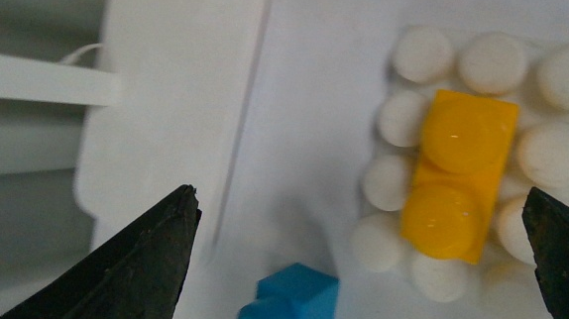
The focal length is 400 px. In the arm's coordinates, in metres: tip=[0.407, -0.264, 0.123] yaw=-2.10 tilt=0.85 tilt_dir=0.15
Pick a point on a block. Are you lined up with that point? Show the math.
Block: at (456, 177)
Where the gripper would land, going straight down: (434, 191)
Error right in the picture ≈ 0.005 m
Error up in the picture ≈ 0.005 m
Picture right, in the arm's axes = (cos(yaw), sin(yaw)) = (cos(-2.10), sin(-2.10)) = (-0.505, -0.863)
Picture up, in the arm's axes = (-sin(yaw), cos(yaw)) = (0.863, -0.505)
Move = error right · picture right + error up · picture up = 0.005 · (-0.505, -0.863) + 0.005 · (0.863, -0.505) = (0.002, -0.007) m
New position = tip + move = (0.407, -0.264) + (0.002, -0.007) = (0.409, -0.271) m
Length of the move = √(0.002² + (-0.007)²) = 0.007 m
Lined up (within 0.02 m)? 0.007 < 0.02, so yes
